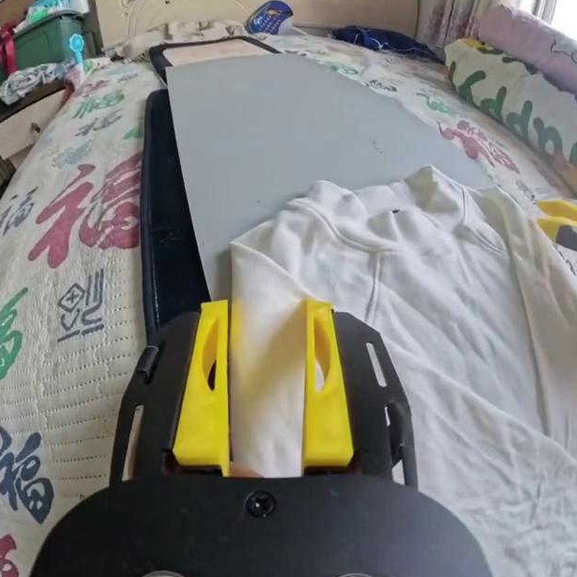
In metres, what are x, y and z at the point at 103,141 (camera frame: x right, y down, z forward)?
(-0.380, -0.314, 0.411)

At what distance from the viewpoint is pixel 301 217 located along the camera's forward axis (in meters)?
0.252

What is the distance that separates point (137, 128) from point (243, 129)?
250 mm

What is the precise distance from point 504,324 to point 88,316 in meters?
0.430

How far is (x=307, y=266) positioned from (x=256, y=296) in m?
0.059

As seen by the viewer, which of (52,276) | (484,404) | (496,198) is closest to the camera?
(484,404)

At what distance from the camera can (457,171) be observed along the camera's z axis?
0.373 m

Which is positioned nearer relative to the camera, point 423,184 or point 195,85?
point 423,184

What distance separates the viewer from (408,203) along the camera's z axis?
301 mm

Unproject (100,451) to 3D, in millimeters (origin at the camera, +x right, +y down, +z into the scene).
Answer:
(-151, 132, 151)

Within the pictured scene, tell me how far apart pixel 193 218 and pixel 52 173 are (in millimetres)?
404

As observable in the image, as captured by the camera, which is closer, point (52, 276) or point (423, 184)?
point (52, 276)

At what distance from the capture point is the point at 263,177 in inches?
12.24

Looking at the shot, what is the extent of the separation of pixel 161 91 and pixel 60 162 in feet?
1.098

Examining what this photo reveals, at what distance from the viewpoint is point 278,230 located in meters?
0.243

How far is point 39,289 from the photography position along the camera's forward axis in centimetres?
22.9

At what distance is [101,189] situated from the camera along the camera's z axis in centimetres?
32.3

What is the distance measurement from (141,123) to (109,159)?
13.9 centimetres

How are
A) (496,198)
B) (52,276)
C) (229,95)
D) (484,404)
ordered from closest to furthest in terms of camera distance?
(484,404) → (52,276) → (496,198) → (229,95)

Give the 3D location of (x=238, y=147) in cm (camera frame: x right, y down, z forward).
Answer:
(-7.1, -20.8, 35.0)

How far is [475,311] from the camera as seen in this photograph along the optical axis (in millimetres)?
228

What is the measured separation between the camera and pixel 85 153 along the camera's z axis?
390mm

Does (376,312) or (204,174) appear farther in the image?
(204,174)
